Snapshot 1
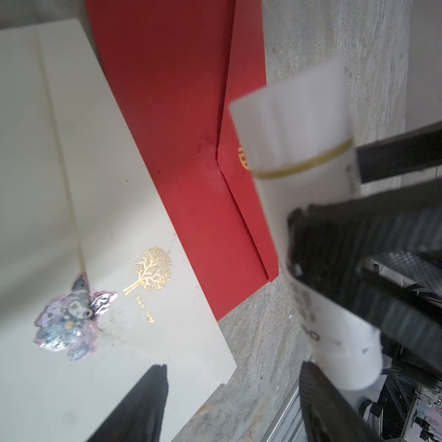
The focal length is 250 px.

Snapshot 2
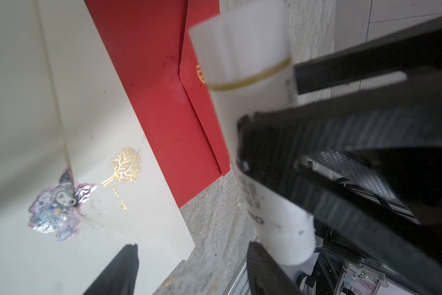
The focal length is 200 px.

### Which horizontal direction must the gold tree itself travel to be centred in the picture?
right

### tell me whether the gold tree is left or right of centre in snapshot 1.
left

